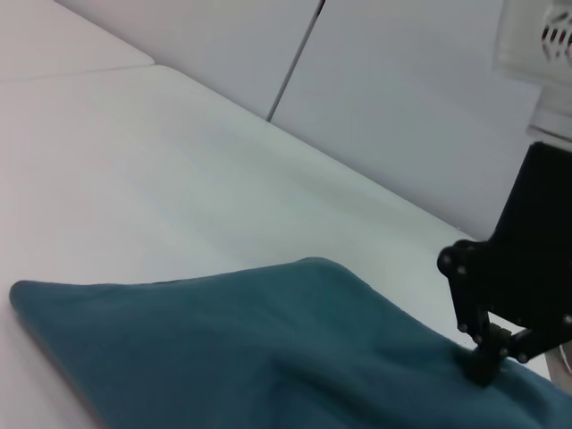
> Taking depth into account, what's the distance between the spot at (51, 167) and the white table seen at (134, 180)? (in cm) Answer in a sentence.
That's roughly 6.7 cm.
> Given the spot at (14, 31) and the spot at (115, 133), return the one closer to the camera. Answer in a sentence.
That would be the spot at (115, 133).
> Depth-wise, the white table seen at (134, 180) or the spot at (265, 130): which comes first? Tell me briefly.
The white table seen at (134, 180), I think.
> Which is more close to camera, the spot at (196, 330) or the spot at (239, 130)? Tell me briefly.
The spot at (196, 330), it seems.
